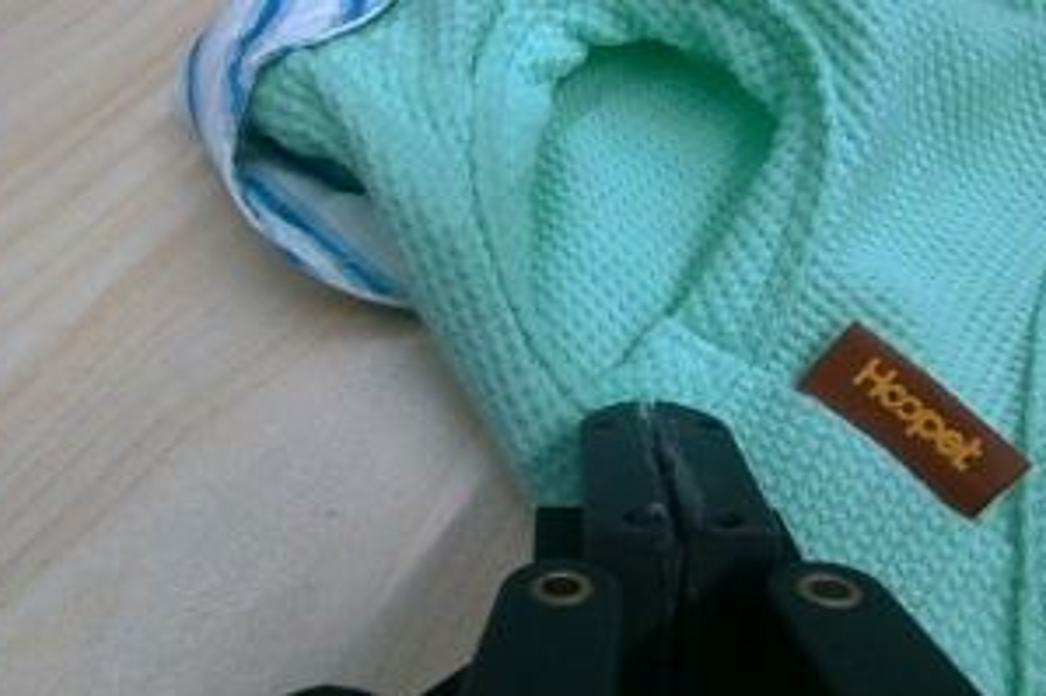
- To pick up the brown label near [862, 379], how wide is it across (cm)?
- 1.0 centimetres
